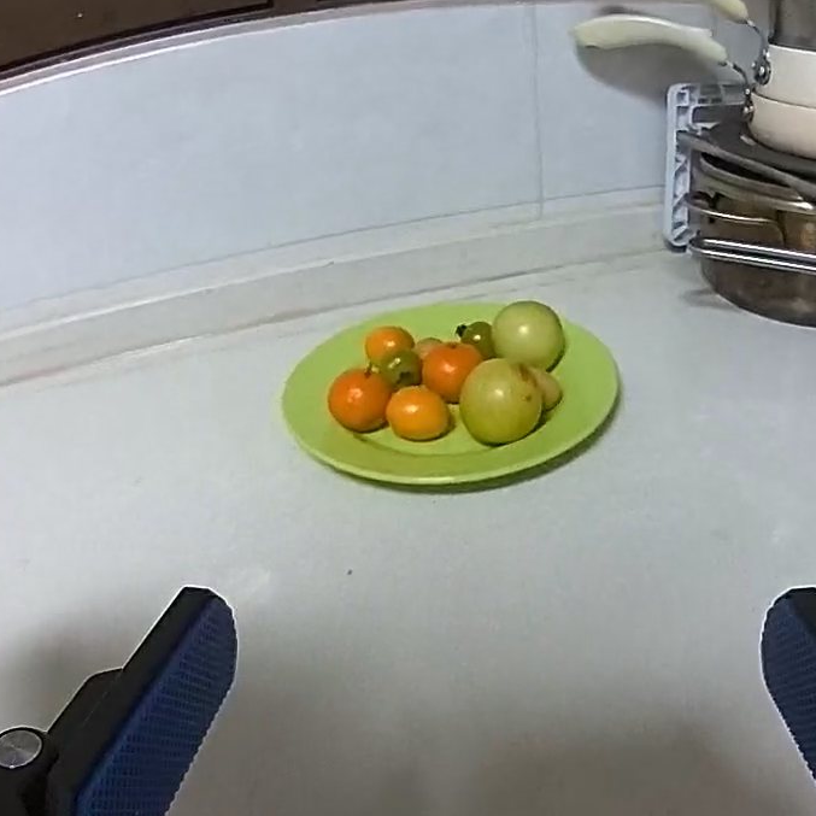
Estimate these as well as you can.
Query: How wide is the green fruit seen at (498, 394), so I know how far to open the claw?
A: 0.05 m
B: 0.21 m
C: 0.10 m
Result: A
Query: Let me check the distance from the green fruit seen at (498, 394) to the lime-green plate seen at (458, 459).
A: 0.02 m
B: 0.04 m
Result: B
